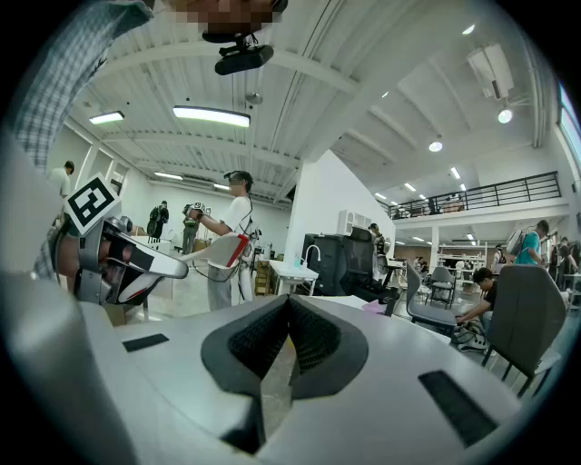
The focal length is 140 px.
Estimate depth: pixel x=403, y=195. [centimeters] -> 619.5 centimeters.
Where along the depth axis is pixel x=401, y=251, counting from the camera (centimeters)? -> 560.3 centimeters.
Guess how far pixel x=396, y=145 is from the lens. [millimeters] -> 4840 millimeters.
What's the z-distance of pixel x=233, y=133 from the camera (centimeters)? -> 215.1 centimeters.
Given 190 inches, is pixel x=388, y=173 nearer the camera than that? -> No.
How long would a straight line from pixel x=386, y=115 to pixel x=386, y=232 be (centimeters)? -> 445.3 centimeters.
